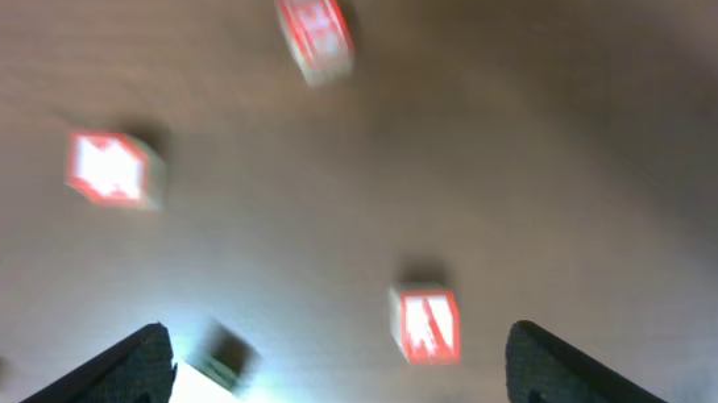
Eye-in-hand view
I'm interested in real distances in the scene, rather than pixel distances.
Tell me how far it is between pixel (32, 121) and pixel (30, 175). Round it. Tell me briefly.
Going straight from pixel (32, 121) to pixel (30, 175) covers 3 cm.
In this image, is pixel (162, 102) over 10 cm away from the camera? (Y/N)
Y
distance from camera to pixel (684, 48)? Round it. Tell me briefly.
Pixel (684, 48) appears at a camera distance of 28 cm.
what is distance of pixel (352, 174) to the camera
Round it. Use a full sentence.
From where the picture was taken, pixel (352, 174) is about 25 cm away.
